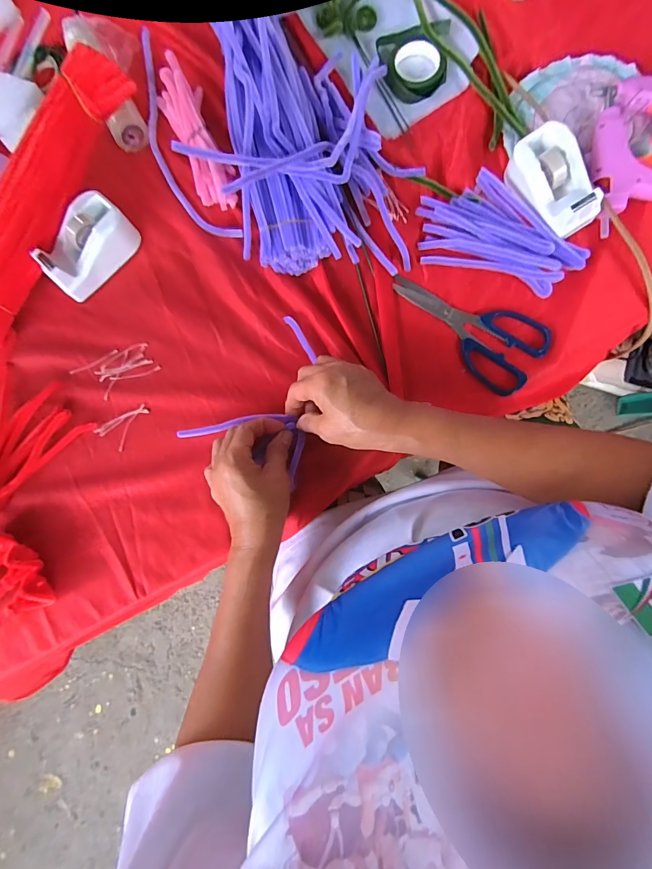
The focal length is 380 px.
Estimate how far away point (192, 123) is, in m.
0.406
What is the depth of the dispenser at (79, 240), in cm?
40.6
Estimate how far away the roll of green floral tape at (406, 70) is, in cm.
41.9
